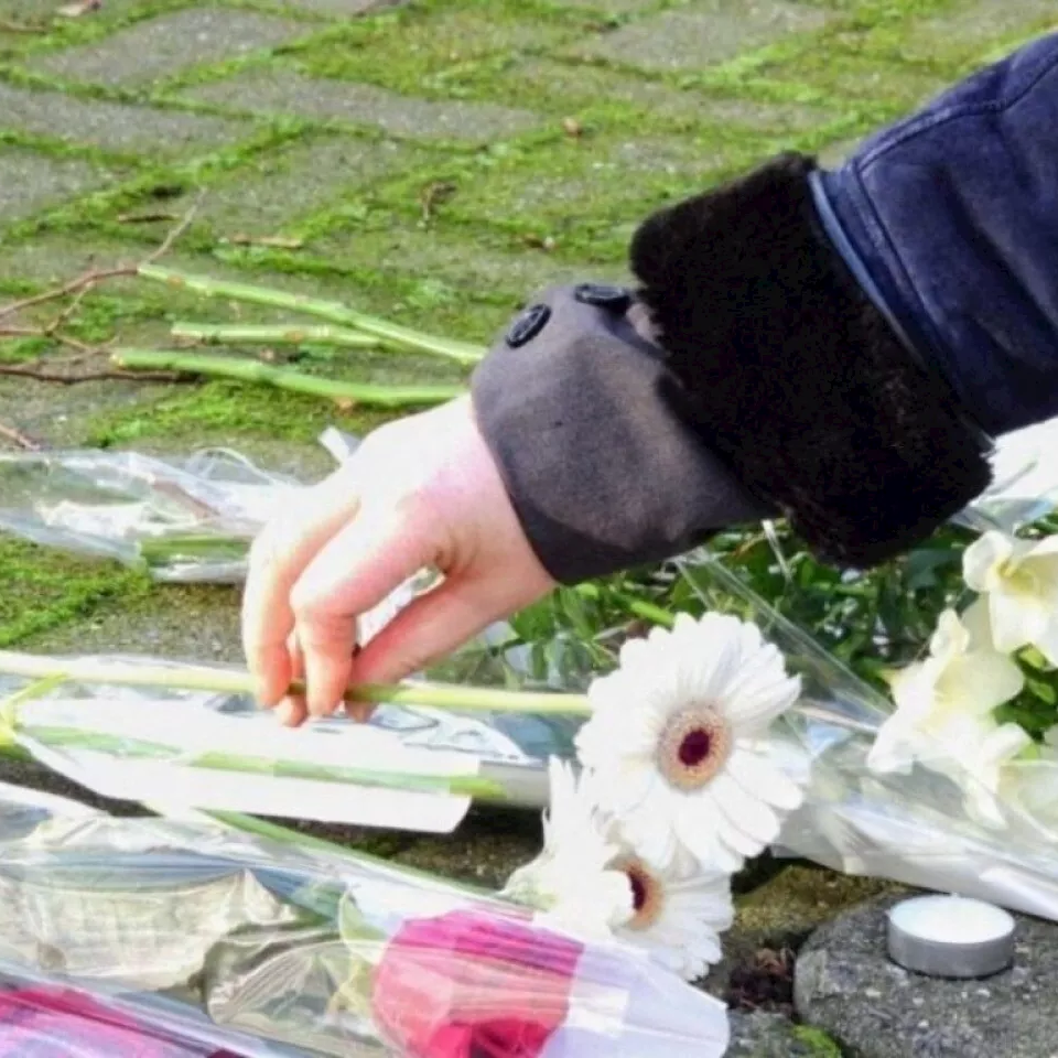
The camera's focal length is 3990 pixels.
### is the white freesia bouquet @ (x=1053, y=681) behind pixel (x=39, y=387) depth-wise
Nope.

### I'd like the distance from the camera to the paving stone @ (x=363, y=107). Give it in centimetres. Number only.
242

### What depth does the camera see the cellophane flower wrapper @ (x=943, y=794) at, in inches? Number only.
55

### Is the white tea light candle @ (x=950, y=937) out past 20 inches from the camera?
Yep.

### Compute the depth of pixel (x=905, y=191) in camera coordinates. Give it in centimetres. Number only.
113

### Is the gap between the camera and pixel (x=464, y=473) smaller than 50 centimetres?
Nope.

